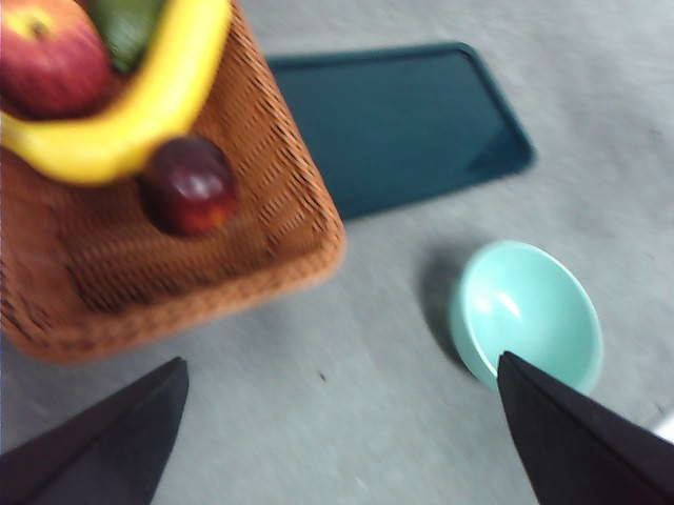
**Please determine the vector pointing from the gripper's fingertips to the plum, with components in cm along the camera axes (x forward, y right, z down).**
(16.4, -9.4, -7.0)

**Output the position of the red apple relative to the camera: x, y, z in cm, axes x forward, y right, z down.**
(27.8, -17.1, -11.3)

